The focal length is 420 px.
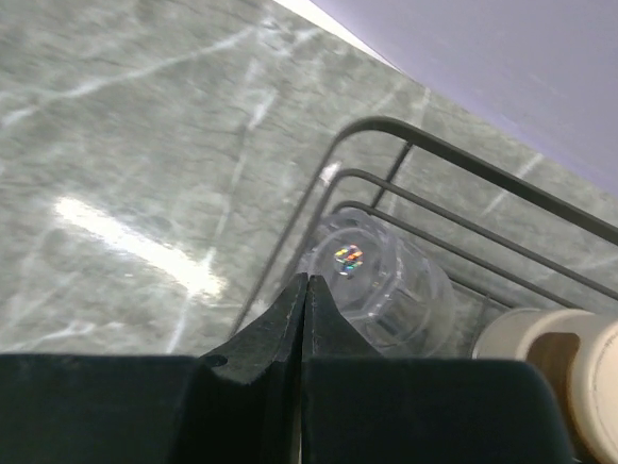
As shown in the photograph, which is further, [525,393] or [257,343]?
[257,343]

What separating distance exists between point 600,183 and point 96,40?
0.353 metres

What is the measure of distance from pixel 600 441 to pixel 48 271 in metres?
0.277

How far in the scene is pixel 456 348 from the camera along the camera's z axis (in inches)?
10.18

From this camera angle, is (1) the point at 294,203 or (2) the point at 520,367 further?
(1) the point at 294,203

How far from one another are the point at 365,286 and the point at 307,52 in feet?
0.598

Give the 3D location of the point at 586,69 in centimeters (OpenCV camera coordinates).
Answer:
(15.7, -9.2, 22.9)

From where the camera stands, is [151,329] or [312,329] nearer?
[312,329]

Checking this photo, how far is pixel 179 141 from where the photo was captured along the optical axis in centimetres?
26.0

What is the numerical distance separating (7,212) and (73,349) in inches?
3.43

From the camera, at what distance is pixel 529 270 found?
27.3 cm

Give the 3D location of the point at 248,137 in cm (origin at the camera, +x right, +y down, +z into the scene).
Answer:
(-3.8, -5.9, 26.6)

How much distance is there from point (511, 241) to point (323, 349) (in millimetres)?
236

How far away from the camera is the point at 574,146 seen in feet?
0.918

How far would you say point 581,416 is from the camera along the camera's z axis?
15.7 centimetres

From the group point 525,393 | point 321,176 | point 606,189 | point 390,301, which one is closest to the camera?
point 525,393

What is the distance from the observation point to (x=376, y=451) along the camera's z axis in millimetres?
29

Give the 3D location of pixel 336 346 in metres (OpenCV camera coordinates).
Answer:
(0.006, 0.023, 0.083)

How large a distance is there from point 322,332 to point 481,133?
0.804 feet

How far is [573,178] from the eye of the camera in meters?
0.290

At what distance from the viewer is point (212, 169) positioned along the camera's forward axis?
10.23 inches

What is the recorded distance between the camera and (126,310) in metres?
0.240

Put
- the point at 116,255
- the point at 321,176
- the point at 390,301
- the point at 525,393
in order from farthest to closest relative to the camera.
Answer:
the point at 321,176, the point at 116,255, the point at 390,301, the point at 525,393
